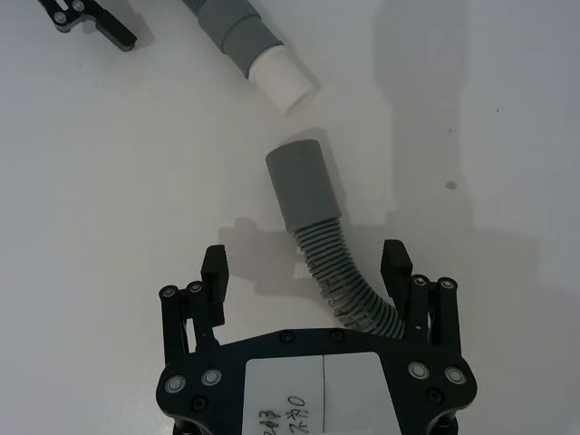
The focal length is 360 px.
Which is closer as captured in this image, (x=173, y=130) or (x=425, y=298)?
(x=425, y=298)

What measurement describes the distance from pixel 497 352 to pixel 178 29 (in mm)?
249

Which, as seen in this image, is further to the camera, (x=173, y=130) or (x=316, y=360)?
(x=173, y=130)

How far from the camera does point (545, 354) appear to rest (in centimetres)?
17.8

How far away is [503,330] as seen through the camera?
181mm

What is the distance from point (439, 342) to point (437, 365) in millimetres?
28

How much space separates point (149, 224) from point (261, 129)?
0.084 metres

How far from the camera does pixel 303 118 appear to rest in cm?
19.6

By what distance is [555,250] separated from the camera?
0.180 m

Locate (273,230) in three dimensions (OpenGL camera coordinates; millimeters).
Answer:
(-10, -7, -195)

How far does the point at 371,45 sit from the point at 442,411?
7.00 inches

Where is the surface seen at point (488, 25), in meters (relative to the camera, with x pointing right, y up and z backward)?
(0.106, 0.103, -0.189)

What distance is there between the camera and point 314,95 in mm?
196

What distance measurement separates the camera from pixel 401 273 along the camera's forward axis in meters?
0.161

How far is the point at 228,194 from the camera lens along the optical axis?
0.652 ft

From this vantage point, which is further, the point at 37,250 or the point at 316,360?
the point at 37,250

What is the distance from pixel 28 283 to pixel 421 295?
8.62 inches

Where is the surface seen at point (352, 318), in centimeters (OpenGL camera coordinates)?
(2.9, -4.8, -17.0)

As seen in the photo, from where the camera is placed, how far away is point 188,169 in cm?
20.2

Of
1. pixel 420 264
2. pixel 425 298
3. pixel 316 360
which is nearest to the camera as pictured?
pixel 316 360

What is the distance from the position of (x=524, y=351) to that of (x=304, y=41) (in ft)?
0.659

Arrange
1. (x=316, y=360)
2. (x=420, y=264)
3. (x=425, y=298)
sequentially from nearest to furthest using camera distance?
1. (x=316, y=360)
2. (x=425, y=298)
3. (x=420, y=264)

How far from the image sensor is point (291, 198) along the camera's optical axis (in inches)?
6.97
